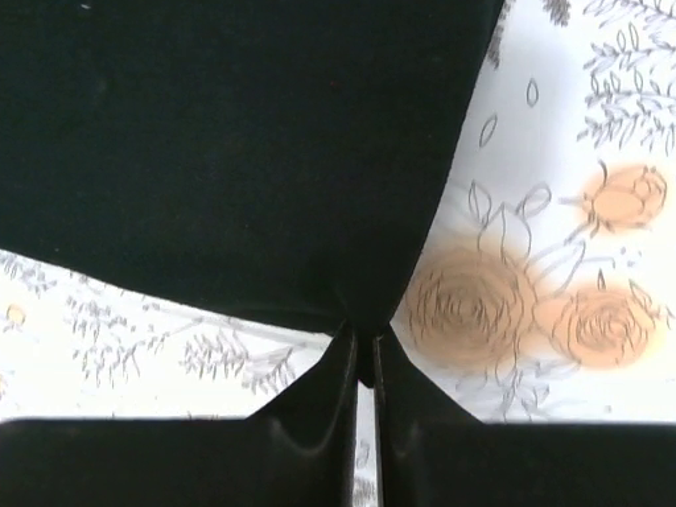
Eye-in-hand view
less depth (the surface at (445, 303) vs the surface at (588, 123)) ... The surface at (588, 123).
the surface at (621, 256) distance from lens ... 14 centimetres.
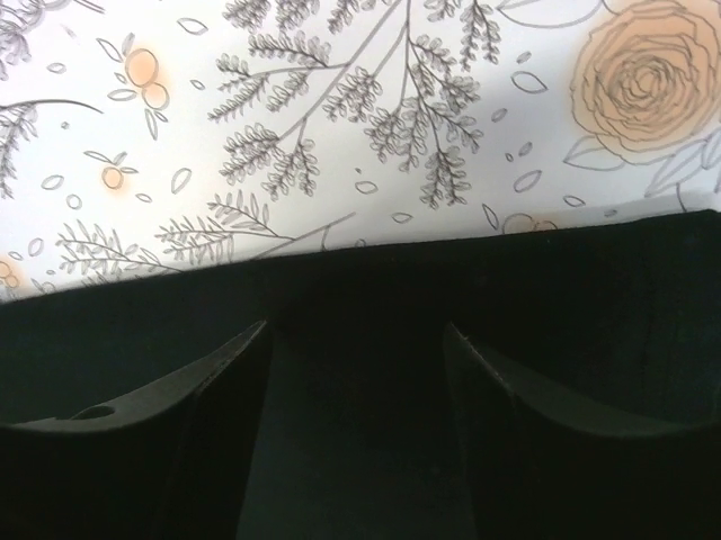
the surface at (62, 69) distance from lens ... 16 centimetres.
